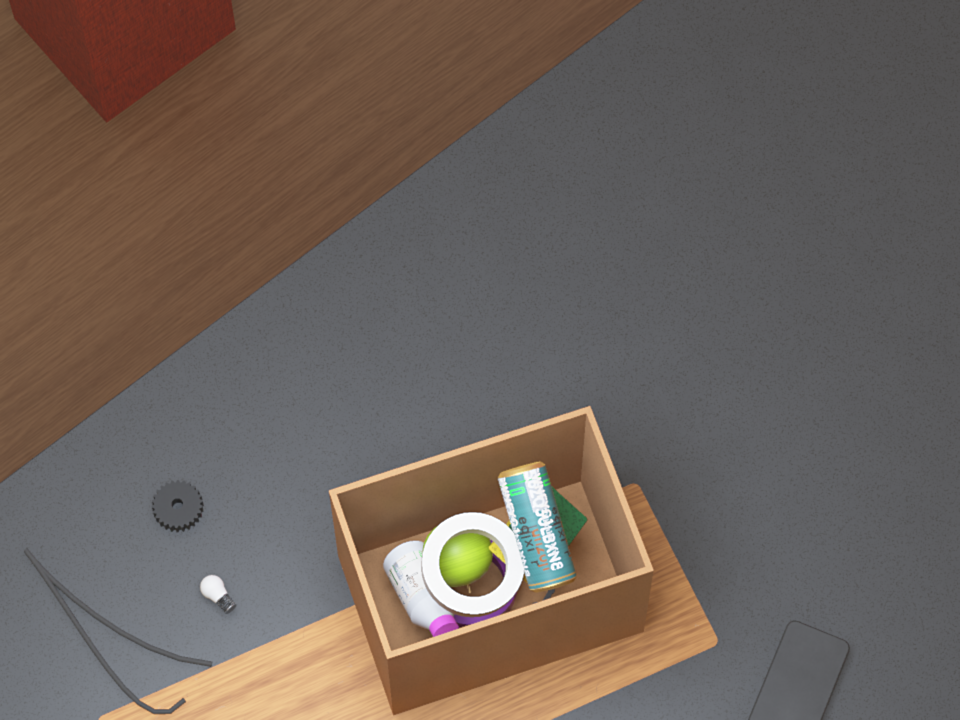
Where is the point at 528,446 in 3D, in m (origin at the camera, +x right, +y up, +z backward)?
(0.053, -0.095, -3.334)

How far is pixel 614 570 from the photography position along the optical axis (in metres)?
3.459

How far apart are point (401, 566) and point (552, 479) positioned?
0.689 ft

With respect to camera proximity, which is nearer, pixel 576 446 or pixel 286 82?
pixel 576 446

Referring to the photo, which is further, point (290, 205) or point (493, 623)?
point (290, 205)

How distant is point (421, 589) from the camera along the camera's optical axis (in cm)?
335.6

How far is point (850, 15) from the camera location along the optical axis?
3737 mm

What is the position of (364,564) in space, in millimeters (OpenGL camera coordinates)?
(-132, -234, -3463)

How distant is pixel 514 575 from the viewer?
10.749ft

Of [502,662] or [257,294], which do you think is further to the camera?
[257,294]

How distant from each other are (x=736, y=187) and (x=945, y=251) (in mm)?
261

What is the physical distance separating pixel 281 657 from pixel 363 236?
1.743ft

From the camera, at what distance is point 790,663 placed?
11.193 feet

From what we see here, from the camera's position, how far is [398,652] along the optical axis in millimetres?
3197

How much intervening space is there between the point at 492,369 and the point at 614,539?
29.0cm

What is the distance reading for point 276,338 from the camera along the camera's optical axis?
357.4cm

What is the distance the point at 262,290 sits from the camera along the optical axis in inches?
141.63

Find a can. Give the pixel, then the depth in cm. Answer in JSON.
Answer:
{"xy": [537, 527], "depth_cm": 324.2}
